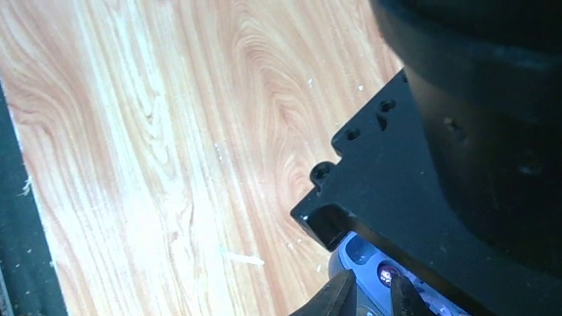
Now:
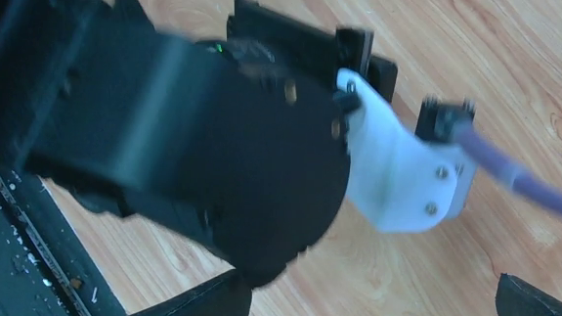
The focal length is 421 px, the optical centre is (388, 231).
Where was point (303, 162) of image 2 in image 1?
moved
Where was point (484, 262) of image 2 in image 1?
out of view
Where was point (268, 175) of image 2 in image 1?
moved
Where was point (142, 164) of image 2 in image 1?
moved
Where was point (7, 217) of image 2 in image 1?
out of view
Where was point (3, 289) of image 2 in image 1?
out of view
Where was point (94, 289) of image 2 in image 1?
out of view
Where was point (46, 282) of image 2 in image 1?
out of view
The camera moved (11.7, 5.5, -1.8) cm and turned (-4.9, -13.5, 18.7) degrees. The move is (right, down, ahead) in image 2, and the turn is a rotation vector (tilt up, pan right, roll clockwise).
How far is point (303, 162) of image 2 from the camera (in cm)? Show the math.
Match in image 1: it moved, so can't triangulate
Estimated depth ~ 11.9 cm
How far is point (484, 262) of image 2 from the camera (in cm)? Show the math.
Match in image 1: out of view, so can't triangulate
Estimated depth ~ 31.6 cm
